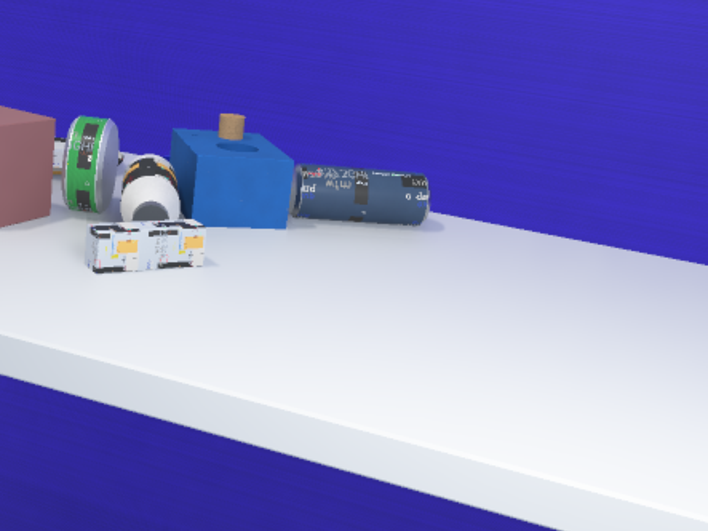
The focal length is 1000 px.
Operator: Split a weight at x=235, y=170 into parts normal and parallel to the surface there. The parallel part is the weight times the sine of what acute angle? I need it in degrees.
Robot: 90
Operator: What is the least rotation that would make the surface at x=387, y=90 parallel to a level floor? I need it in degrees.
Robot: 90
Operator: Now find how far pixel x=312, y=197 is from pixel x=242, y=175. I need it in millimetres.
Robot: 81
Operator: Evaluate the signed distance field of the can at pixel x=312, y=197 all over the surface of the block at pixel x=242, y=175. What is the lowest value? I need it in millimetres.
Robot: 13
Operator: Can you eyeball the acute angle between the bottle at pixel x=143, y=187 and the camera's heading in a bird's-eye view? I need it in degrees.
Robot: 14
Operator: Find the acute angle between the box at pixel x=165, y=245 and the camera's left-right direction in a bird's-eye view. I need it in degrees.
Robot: 36
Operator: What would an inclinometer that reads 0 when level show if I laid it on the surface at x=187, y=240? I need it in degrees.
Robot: 90
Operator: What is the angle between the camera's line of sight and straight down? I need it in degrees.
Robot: 73
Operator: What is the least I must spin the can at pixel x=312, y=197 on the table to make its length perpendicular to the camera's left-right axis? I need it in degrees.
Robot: 74
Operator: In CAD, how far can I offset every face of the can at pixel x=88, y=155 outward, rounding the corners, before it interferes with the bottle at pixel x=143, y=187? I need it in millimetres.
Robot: 6
